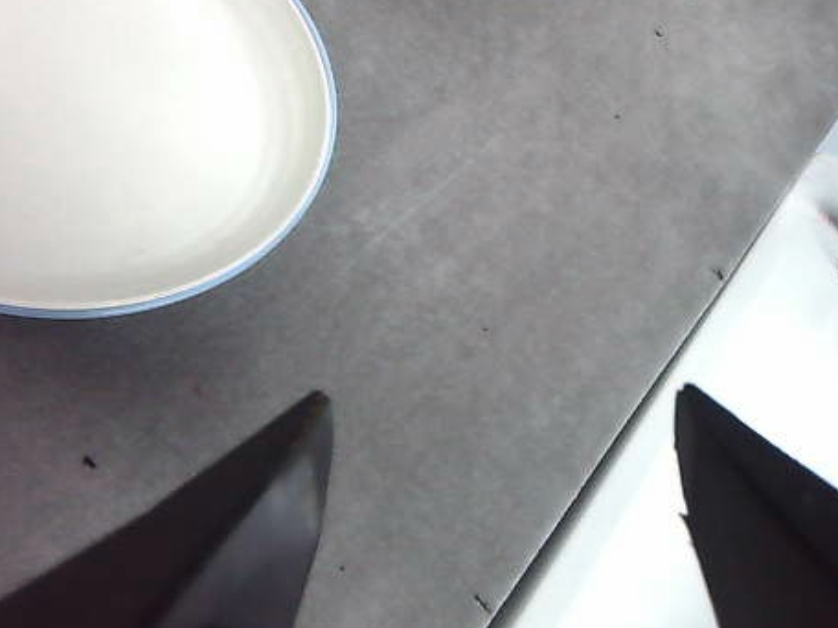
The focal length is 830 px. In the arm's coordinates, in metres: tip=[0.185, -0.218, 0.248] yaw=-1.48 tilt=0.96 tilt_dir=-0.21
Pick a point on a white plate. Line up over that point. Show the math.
White plate: at (87, 72)
Where the gripper would land: (266, 593)
Gap right in the image ≈ -0.101 m
Gap up in the image ≈ 0.181 m
Image right, in the arm's axes = (cos(yaw), sin(yaw)) = (cos(-1.48), sin(-1.48)) = (0.091, -0.996)
Image up, in the arm's axes = (-sin(yaw), cos(yaw)) = (0.996, 0.091)
Move = gap right × image right + gap up × image up = -0.101 × (0.091, -0.996) + 0.181 × (0.996, 0.091) = (0.171, 0.117) m
New position = tip + move = (0.185, -0.218) + (0.171, 0.117) = (0.356, -0.101) m
Length of the move = √(0.171² + 0.117²) = 0.207 m
Lined up to begin with (within 0.02 m)? 0.207 ≥ 0.02, so no
